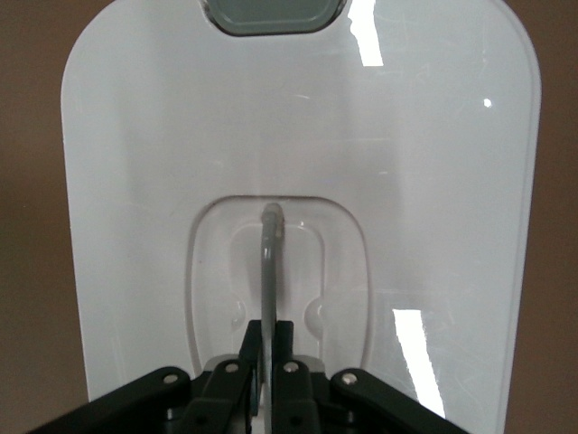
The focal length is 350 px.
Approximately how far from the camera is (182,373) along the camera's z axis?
11.3 cm

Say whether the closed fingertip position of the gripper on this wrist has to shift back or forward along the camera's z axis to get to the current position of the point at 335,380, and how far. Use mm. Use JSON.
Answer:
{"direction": "back", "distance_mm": 54}

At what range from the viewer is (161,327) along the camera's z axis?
0.187m

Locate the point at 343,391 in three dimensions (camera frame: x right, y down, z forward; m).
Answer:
(0.016, 0.051, 0.105)

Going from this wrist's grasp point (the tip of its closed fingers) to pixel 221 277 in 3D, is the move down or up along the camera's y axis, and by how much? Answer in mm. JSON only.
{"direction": "up", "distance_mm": 34}

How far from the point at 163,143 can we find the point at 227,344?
0.352 feet

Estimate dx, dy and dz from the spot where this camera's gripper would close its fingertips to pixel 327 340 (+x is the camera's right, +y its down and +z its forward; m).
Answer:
(0.028, -0.003, 0.010)

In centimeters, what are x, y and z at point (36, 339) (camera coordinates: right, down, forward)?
(-33.8, 15.7, 46.0)

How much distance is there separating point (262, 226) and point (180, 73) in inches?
3.13

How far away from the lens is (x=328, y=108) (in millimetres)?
153

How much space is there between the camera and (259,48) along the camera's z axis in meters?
0.152

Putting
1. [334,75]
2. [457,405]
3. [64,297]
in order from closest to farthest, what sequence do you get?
[334,75] → [457,405] → [64,297]

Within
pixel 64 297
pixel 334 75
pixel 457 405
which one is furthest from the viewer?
pixel 64 297

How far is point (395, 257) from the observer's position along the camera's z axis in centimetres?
16.1

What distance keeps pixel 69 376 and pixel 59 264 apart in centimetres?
15.2

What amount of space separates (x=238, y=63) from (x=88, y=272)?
0.133 meters

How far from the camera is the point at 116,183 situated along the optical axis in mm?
174

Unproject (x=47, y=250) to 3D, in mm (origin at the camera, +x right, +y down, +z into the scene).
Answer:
(-310, 38, 440)

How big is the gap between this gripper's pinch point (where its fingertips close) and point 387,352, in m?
0.057

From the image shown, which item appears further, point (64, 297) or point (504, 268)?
point (64, 297)

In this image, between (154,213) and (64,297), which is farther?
(64,297)

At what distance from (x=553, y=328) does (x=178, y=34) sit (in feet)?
1.375

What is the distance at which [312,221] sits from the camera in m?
0.165

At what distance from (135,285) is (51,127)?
347mm

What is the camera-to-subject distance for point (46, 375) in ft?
1.523

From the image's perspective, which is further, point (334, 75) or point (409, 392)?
point (409, 392)

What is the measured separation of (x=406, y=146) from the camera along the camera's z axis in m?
0.151
